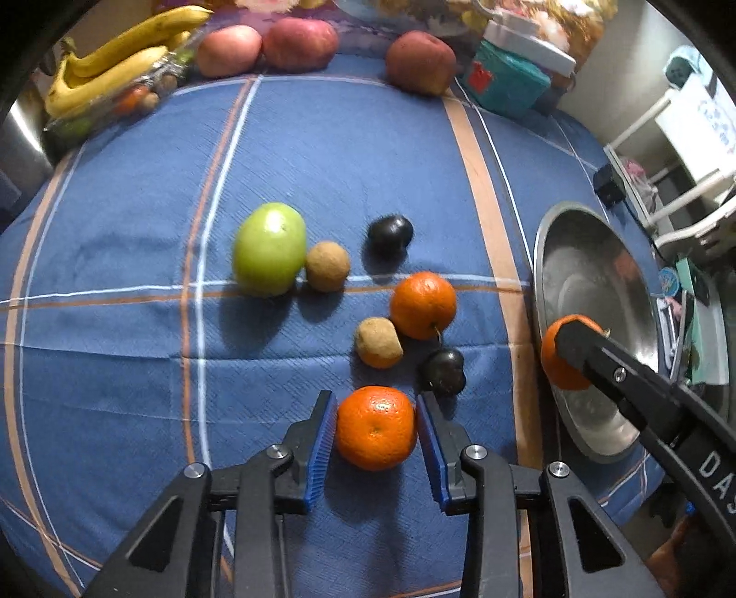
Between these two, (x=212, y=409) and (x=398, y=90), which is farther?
(x=398, y=90)

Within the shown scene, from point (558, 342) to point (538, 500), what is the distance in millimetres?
68

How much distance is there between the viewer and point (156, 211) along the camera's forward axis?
0.460 ft

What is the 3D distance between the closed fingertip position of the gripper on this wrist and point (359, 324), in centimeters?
3.7

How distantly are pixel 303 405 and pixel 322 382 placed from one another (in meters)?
0.016

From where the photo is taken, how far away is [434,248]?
0.179 meters

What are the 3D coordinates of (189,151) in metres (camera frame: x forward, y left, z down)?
(0.154, 0.142, -0.134)

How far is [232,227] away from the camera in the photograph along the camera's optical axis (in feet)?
0.496

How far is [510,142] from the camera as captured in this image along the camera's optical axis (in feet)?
0.781

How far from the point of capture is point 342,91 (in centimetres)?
19.9

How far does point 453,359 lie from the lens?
146mm

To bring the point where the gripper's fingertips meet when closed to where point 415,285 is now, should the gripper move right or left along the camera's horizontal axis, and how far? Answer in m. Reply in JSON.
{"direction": "right", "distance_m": 0.022}

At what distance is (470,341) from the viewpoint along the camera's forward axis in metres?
0.169

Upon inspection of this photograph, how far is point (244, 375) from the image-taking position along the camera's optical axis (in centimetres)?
13.6

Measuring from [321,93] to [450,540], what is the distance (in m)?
0.367

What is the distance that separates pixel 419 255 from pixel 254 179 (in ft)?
0.404

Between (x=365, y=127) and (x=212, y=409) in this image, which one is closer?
(x=212, y=409)

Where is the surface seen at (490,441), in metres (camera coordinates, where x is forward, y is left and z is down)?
(0.158, -0.076, 0.075)

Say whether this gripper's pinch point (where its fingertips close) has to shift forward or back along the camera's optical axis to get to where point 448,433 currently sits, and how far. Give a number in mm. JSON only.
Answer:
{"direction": "back", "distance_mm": 43}

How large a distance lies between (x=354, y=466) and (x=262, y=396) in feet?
0.202

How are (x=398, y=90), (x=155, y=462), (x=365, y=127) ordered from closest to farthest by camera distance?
(x=155, y=462) < (x=365, y=127) < (x=398, y=90)

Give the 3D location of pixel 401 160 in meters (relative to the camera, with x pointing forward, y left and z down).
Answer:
(0.191, -0.022, -0.125)

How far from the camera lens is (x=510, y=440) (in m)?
0.162

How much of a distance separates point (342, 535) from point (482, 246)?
0.210 metres

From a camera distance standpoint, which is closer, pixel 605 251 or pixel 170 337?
pixel 170 337

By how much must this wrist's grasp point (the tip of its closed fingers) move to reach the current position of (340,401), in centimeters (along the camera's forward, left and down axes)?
(1.4, 1.7, 0.6)

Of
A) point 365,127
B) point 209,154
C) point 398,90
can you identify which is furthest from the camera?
point 398,90
